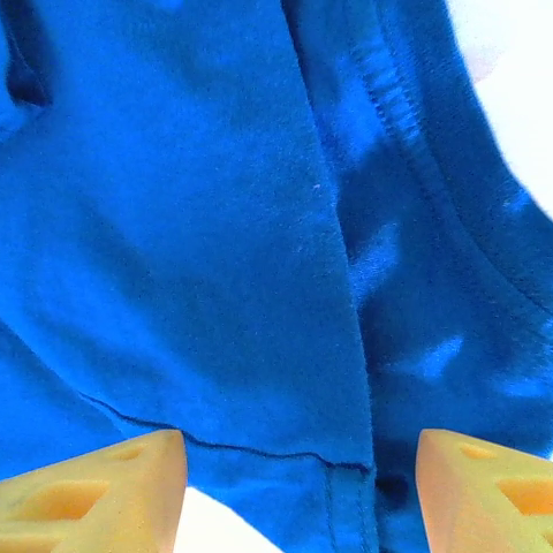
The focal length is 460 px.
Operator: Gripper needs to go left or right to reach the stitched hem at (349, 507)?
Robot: right
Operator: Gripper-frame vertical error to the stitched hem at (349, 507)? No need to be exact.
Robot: down by 4 cm
